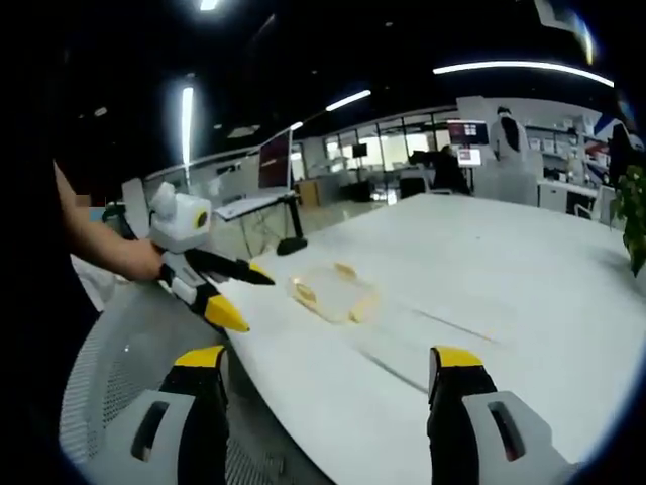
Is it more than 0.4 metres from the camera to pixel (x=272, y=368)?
No.
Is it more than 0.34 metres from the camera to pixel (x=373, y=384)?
No.
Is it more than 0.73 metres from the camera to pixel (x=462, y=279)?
No.
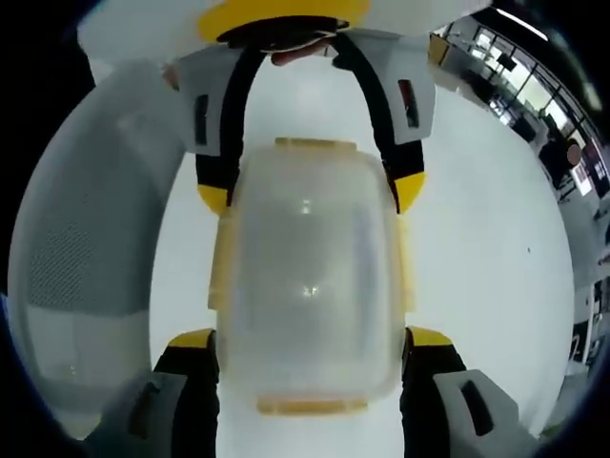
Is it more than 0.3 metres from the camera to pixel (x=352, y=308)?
No.
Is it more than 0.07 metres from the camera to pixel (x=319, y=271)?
Yes.
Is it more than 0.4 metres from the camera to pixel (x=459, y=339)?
No.
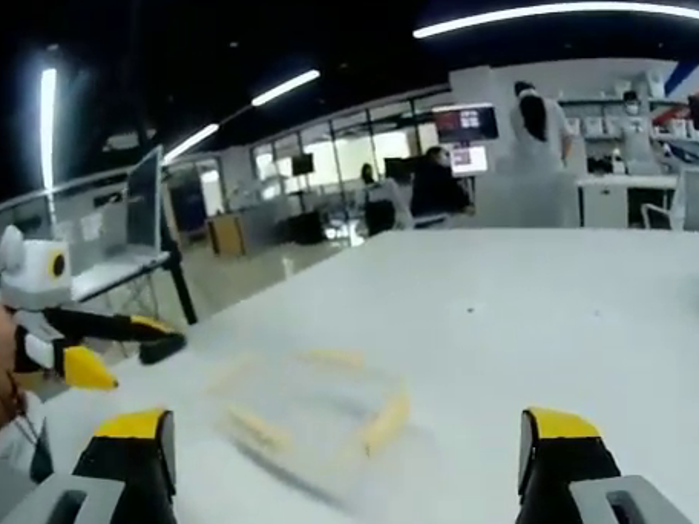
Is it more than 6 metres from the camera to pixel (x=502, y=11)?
No.
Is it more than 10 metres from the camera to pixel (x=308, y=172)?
No.
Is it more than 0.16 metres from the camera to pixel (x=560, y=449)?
No.
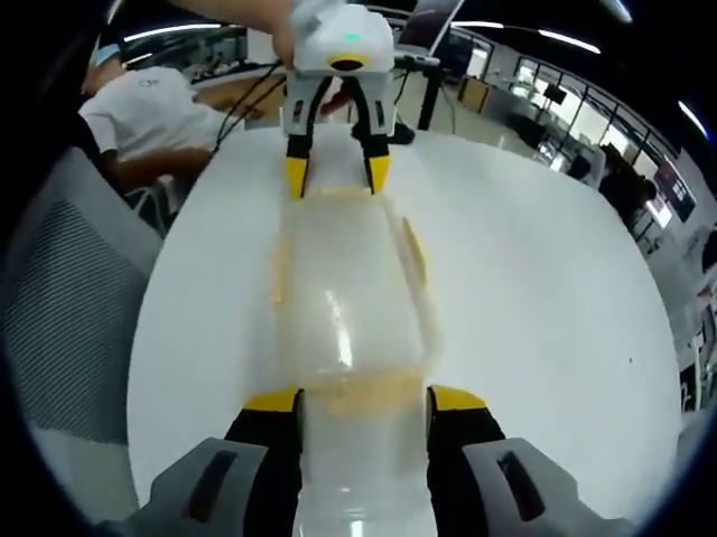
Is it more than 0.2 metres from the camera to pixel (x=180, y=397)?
No.
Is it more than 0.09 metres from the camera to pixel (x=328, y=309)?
Yes.
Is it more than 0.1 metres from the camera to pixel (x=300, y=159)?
Yes.
